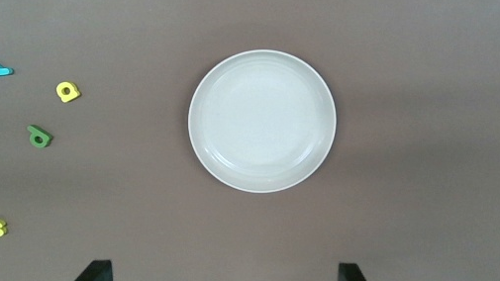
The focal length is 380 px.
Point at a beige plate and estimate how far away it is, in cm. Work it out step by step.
Location: (261, 120)
Opposite edges: (188, 121), (336, 121)
Size in the image = 336 - 188 = 148 px
Physical size ~ 19.8 cm
Distance = focal length * physical size / size in the image = 380 * 19.8 / 148 = 50.8 cm
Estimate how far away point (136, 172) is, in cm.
55.6
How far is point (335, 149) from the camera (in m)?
0.552
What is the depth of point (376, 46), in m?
0.513
